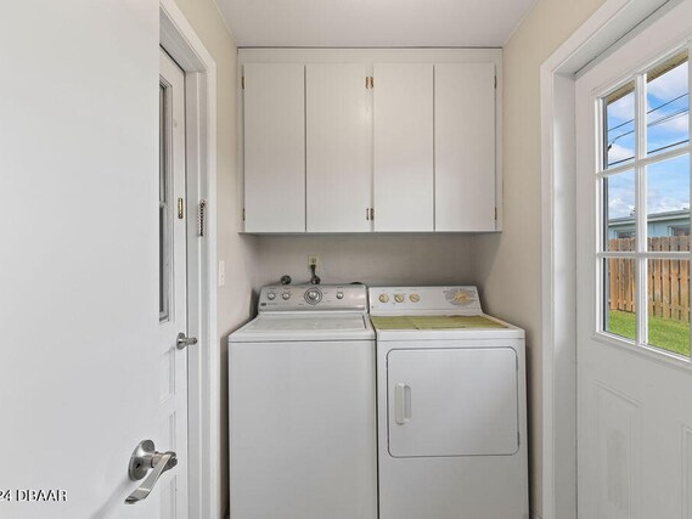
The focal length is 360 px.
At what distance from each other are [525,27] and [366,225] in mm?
1223

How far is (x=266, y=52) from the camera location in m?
1.98

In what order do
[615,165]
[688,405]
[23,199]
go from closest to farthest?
[23,199]
[688,405]
[615,165]

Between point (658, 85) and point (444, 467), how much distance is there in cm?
167

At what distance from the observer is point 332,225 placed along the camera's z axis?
199cm

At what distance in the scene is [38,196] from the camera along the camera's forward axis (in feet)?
1.49

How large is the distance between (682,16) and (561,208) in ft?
2.24

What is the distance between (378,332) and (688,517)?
1.14 m

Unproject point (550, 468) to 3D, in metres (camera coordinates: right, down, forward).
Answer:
(0.87, 0.89, 1.52)

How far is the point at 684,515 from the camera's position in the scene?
1.03 metres

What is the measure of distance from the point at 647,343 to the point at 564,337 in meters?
0.34

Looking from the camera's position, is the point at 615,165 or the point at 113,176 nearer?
the point at 113,176

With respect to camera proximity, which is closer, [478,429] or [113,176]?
[113,176]

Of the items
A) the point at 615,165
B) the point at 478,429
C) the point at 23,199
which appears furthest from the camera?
the point at 478,429

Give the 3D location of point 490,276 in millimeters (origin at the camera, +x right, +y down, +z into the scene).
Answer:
(871, 102, 2143)

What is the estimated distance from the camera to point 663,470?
3.61ft

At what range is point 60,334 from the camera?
0.48 m

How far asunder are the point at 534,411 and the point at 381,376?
726mm

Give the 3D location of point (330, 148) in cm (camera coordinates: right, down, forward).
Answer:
(-8, -61, 197)

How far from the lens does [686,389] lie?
102cm

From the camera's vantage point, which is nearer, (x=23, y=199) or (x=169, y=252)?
(x=23, y=199)

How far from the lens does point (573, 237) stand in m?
1.48

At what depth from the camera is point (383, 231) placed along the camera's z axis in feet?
6.59
